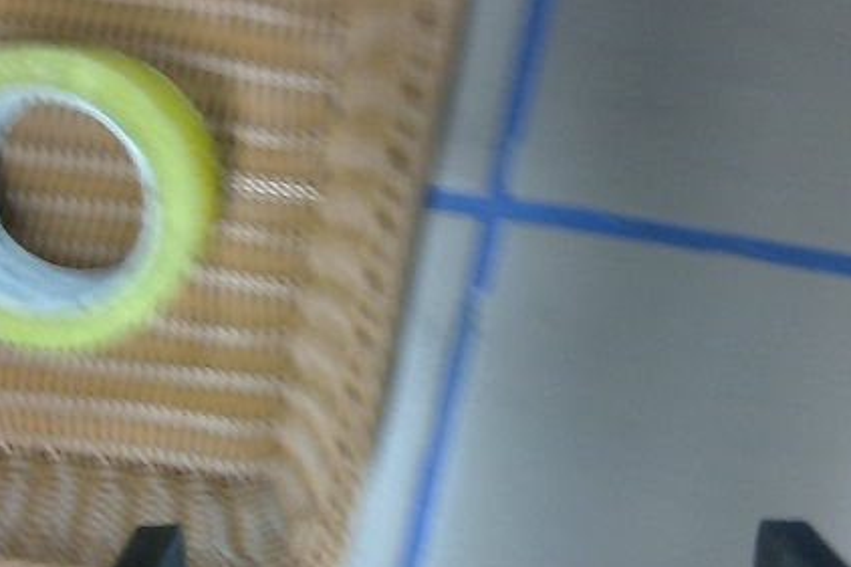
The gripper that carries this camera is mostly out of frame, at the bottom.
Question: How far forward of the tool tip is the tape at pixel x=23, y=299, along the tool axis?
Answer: approximately 20.9cm

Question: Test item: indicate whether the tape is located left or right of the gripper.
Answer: left

